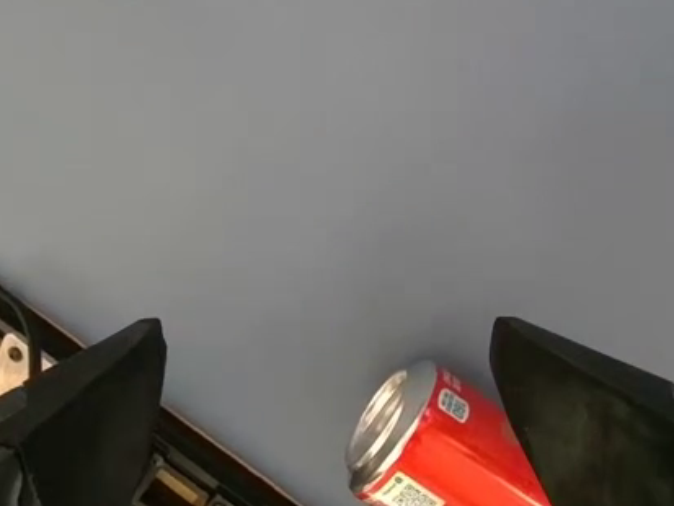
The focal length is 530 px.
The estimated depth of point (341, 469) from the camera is 0.272 m.
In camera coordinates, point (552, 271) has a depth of 0.224 m.
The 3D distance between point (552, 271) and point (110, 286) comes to 0.204 m.
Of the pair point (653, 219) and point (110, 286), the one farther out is point (110, 286).
